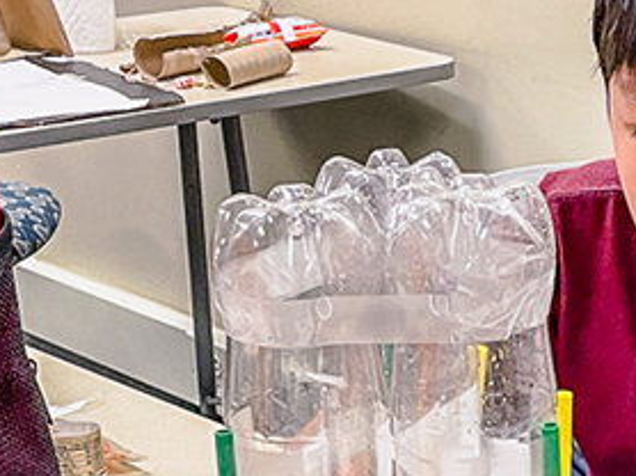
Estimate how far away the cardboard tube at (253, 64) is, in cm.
205.3
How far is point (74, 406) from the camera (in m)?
1.301
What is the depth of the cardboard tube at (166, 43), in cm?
209.6
